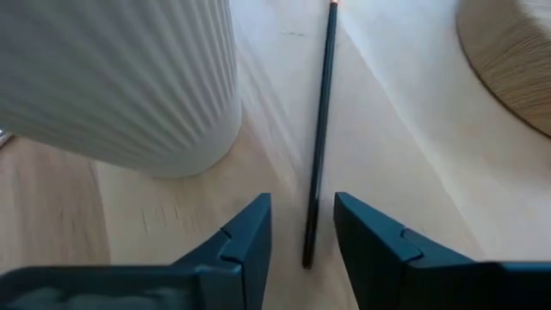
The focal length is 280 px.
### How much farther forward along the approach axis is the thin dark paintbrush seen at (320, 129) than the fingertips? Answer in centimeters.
roughly 0.9 centimeters

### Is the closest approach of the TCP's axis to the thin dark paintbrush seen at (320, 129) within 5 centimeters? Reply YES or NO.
YES

